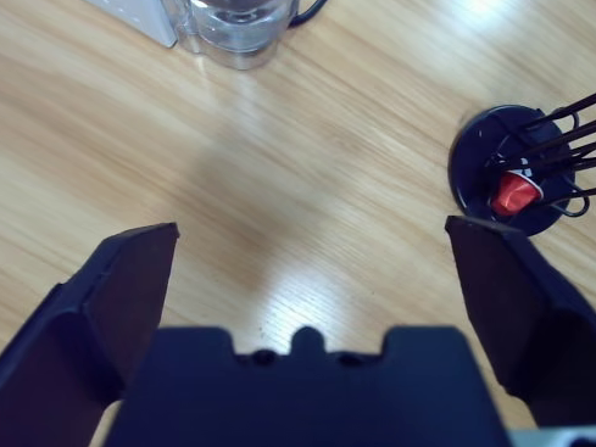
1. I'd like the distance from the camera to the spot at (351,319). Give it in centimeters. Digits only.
28.5
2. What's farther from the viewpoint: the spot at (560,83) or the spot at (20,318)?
spot at (560,83)
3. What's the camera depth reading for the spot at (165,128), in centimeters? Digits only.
27.9
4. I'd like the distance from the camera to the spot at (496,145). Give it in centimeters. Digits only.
29.6
